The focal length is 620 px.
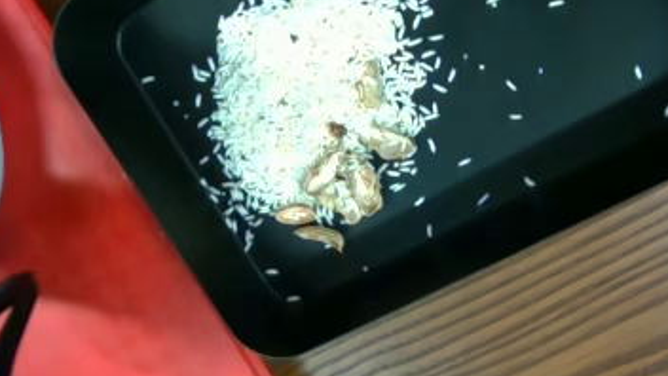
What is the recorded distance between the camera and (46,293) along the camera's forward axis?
1.123 ft

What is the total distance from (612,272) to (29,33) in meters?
0.309

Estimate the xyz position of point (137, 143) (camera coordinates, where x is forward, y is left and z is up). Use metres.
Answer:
(0.290, 0.092, 0.021)

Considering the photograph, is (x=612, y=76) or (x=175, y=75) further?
(x=175, y=75)

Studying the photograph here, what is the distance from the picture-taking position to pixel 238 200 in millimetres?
311

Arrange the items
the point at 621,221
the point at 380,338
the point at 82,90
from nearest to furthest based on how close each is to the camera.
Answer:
the point at 82,90 → the point at 621,221 → the point at 380,338

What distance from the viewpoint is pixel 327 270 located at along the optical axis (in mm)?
316

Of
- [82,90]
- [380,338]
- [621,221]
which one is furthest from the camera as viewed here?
[380,338]

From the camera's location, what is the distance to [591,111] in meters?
0.278

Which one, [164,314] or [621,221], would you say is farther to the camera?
[164,314]

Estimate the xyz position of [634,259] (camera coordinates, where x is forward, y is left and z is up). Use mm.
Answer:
(296, -146, -35)

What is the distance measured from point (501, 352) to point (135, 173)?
0.666 ft

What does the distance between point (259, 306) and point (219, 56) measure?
126mm

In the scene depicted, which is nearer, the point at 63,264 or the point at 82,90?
the point at 82,90

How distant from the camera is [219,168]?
0.308 meters

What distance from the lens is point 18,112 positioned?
1.035 feet

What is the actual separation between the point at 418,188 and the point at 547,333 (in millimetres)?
101

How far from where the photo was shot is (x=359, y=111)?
0.284m

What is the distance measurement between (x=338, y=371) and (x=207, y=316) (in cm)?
7.7

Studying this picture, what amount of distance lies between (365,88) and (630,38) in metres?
0.119

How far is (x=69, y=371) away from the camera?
354mm

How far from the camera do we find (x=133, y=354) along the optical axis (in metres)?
0.345

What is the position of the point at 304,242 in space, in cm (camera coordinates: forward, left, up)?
(31.3, 1.5, -2.7)
